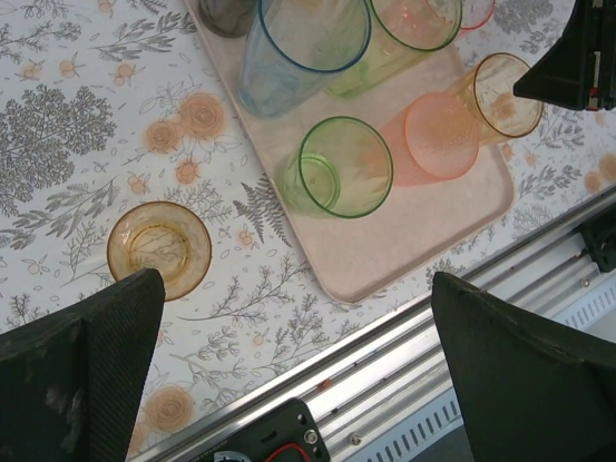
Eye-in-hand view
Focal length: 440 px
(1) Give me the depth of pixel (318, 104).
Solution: Looks like 0.444 m.
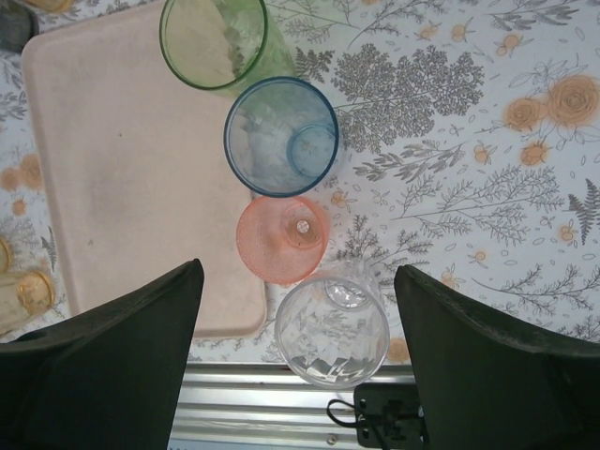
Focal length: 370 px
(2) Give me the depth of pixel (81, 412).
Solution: Looks like 0.070 m.
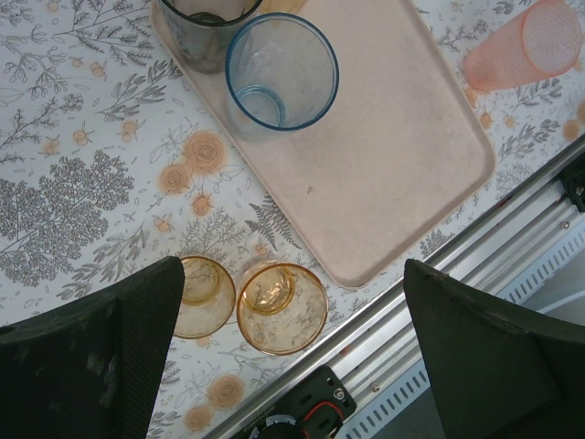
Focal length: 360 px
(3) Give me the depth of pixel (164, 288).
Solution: Looks like 0.128 m.
